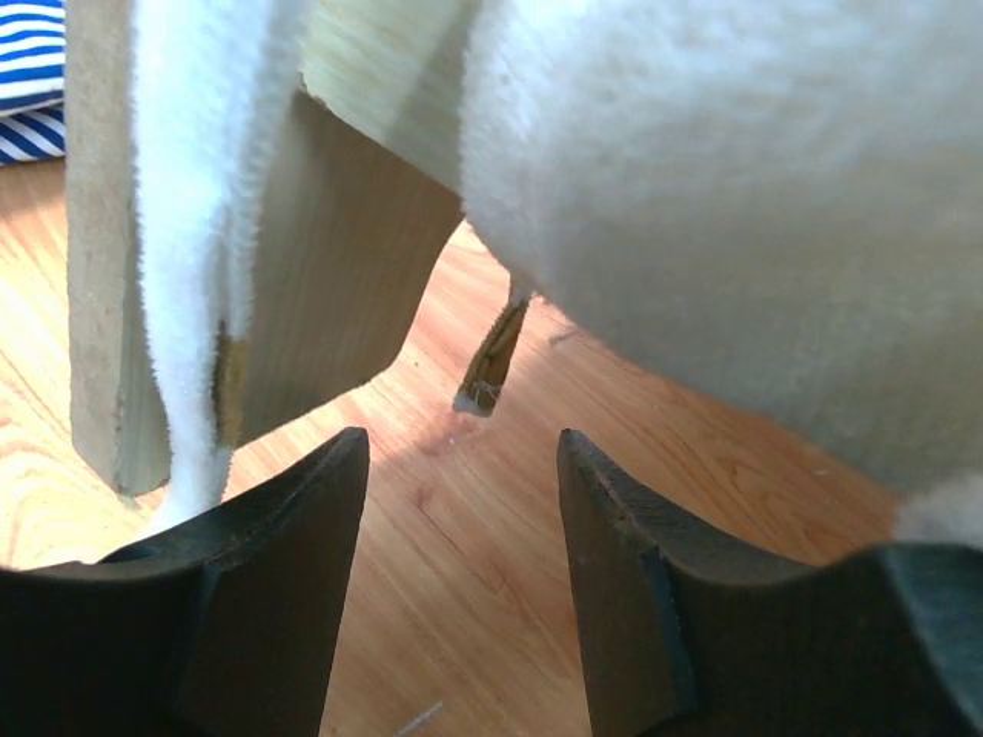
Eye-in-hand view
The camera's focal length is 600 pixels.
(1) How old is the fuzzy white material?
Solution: I can't tell its age from the photo.
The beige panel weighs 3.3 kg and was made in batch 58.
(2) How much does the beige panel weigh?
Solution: The beige panel weighs 3.3 kg.
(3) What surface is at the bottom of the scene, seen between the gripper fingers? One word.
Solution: Floor
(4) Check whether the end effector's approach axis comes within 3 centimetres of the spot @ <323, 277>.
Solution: nope
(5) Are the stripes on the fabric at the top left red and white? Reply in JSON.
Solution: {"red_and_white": false, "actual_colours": ["blue", "white"]}
